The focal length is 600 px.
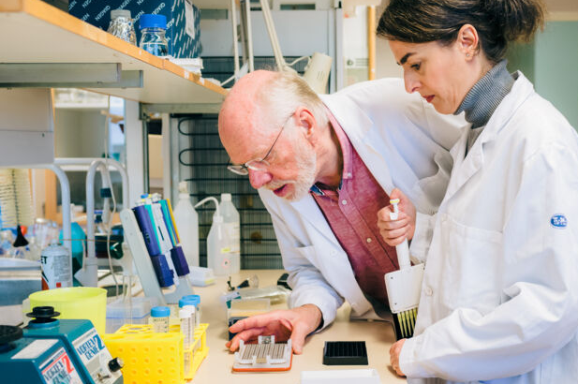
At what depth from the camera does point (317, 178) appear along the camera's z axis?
5.69 feet

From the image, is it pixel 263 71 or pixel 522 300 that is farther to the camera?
pixel 263 71

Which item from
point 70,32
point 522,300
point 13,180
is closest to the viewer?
point 70,32

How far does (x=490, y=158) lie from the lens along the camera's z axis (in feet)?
4.12

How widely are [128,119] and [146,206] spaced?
0.87m

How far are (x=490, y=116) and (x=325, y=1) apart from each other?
4.49 ft

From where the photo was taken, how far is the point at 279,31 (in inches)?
98.0

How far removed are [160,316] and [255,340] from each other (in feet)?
1.06

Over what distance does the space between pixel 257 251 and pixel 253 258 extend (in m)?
0.03

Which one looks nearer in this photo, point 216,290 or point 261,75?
point 261,75

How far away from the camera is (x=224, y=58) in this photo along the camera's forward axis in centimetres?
245

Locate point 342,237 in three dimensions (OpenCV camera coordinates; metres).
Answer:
(0.15, 0.13, 1.74)

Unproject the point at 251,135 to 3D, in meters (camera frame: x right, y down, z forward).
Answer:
(-0.09, -0.14, 1.50)

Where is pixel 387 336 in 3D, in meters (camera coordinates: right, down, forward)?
(0.25, 0.37, 1.56)

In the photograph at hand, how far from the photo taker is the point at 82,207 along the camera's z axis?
15.0ft

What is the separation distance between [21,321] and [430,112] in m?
1.40

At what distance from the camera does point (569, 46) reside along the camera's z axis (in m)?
4.07

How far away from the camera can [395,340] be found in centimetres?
152

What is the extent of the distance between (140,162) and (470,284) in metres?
1.55

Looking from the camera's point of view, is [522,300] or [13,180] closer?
[522,300]

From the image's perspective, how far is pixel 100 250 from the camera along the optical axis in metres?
2.15

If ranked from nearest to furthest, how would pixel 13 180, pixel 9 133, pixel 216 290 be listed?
pixel 9 133 → pixel 216 290 → pixel 13 180

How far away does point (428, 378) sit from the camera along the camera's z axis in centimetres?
144
